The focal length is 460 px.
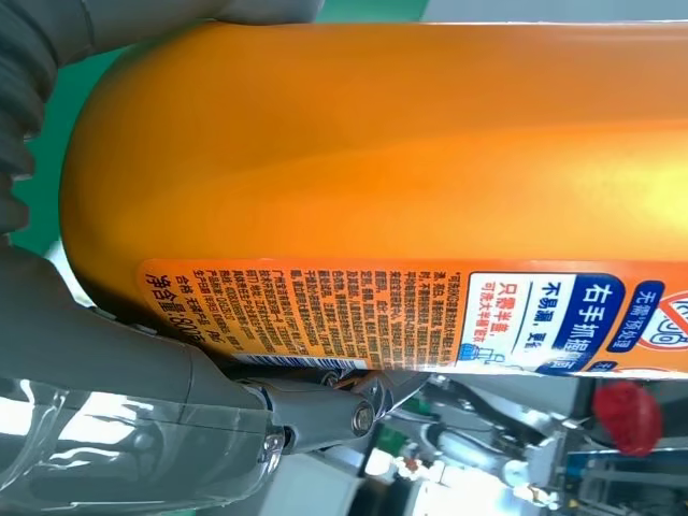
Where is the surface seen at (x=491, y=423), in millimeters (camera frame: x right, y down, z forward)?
(522, 584, 1628)

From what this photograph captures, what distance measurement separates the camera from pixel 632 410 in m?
1.492

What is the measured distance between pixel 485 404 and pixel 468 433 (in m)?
0.145

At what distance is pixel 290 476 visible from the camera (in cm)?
221.2

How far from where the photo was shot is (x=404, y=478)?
2.284 metres

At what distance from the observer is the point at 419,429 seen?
1648mm

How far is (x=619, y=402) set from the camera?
58.92 inches

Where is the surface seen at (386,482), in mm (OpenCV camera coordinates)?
(210, 1111, 2273)

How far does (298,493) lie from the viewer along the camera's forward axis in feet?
7.133

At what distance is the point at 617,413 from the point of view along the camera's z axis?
149.1 cm

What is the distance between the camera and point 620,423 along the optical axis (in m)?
1.492

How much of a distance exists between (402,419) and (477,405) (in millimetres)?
275

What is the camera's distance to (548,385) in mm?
1368

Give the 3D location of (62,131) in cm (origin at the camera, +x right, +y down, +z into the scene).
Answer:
(-20.5, -9.2, 33.4)
